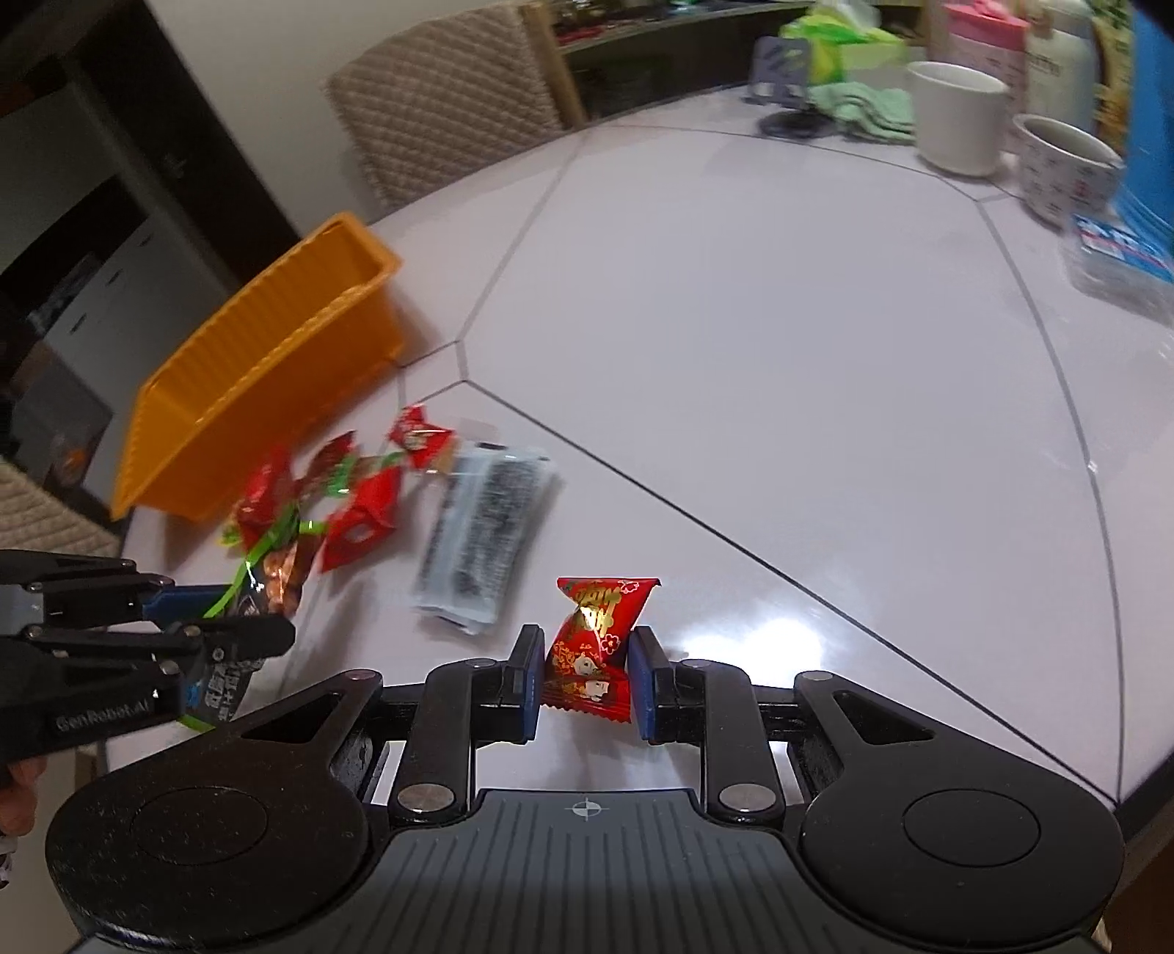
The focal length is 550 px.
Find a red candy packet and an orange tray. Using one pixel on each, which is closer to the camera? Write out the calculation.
Red candy packet: pixel (588, 650), depth ≈ 13.8 cm
Orange tray: pixel (312, 332), depth ≈ 29.7 cm
Compare the depths: 13.8 < 29.7
Closer to the camera: red candy packet
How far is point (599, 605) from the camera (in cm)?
14.4
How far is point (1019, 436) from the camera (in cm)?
19.7
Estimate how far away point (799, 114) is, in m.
0.41
